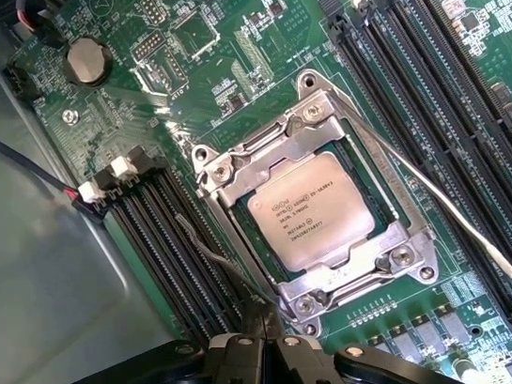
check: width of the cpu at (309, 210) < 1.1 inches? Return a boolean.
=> false
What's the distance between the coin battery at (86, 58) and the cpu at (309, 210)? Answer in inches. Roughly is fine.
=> 5
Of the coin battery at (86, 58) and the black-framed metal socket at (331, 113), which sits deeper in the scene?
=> coin battery
